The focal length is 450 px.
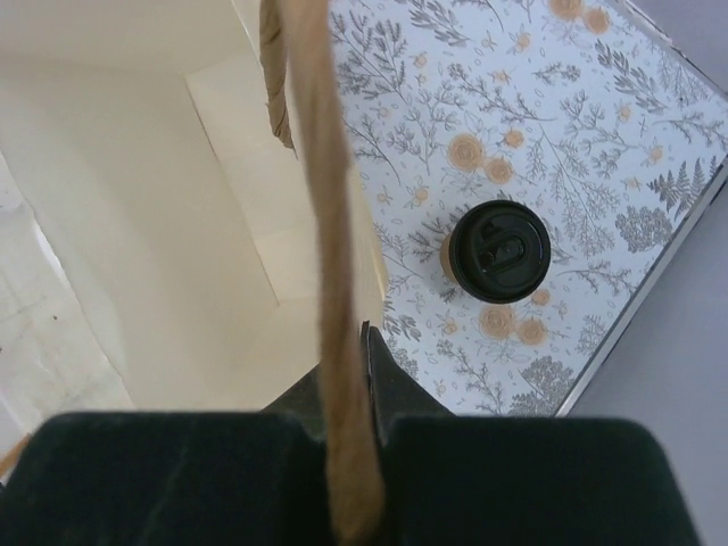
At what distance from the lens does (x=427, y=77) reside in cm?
46.9

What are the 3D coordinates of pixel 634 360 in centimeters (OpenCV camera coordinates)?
(30.1, 9.1, 49.4)

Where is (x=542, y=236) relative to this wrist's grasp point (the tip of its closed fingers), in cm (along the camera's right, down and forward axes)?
(15.1, -5.5, 22.7)

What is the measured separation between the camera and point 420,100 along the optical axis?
468 mm

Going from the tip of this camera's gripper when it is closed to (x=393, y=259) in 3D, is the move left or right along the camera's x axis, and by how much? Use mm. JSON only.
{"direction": "right", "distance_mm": 31}

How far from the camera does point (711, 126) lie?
50.2 cm

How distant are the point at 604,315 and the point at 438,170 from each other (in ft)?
0.80

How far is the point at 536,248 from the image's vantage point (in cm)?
37.3

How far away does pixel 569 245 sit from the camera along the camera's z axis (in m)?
0.49

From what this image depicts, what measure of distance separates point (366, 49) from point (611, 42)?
0.897 feet

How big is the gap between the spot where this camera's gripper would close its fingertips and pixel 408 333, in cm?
32.6

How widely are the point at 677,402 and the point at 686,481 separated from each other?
0.08 metres

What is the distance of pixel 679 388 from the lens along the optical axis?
0.42 meters

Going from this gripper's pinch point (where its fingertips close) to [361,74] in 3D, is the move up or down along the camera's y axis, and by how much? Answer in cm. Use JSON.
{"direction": "up", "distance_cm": 23.0}

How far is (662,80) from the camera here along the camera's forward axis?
496mm

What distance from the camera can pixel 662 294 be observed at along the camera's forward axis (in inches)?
20.00

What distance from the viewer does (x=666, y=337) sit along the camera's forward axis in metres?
0.47

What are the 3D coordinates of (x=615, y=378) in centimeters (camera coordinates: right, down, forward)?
(28.3, 11.3, 49.8)

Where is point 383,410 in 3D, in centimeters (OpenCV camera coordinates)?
(0.3, 2.3, 7.9)

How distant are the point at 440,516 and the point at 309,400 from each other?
0.06 meters

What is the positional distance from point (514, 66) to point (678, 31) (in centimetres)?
20.2
